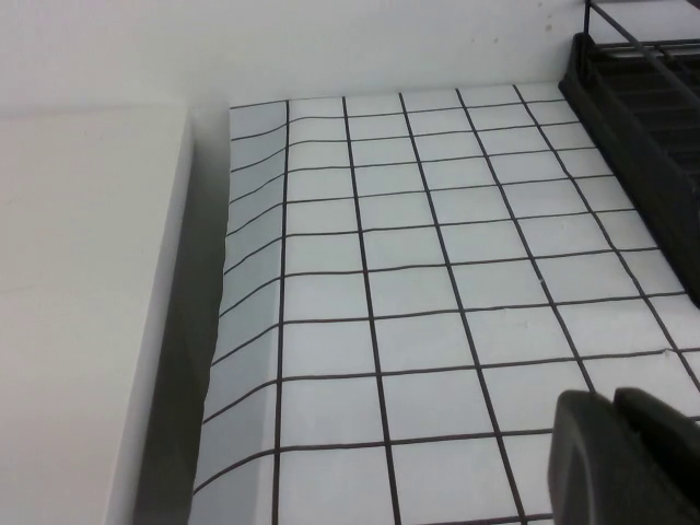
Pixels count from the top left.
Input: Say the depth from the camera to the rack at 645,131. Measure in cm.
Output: 41.0 cm
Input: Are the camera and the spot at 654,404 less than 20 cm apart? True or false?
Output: true
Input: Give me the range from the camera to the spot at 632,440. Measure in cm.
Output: 9.4 cm
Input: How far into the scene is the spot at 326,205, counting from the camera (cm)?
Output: 41.9 cm
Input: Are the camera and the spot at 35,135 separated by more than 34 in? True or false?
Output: false
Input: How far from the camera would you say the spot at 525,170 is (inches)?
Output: 17.7 in
